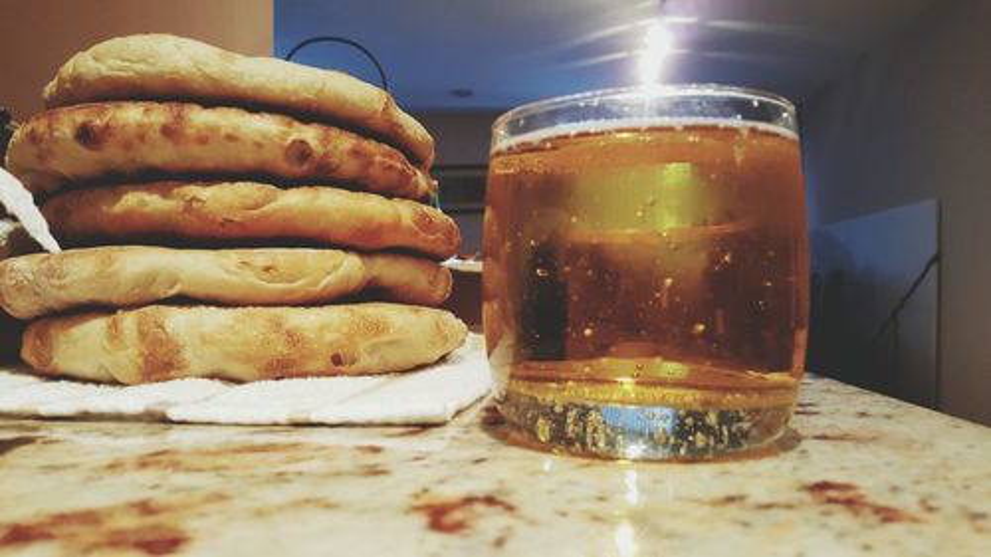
As the crow flies, pixel 100,419 to the glass rim at 647,92 is 0.185 m.
From the viewpoint of this photo, the glass base is 0.278 m away.
Comparing pixel 169,205 and the glass rim, the smaller distance from the camera belongs to the glass rim.
From where the picture was taken, the glass of beer at 649,272 is about 0.285 m away.
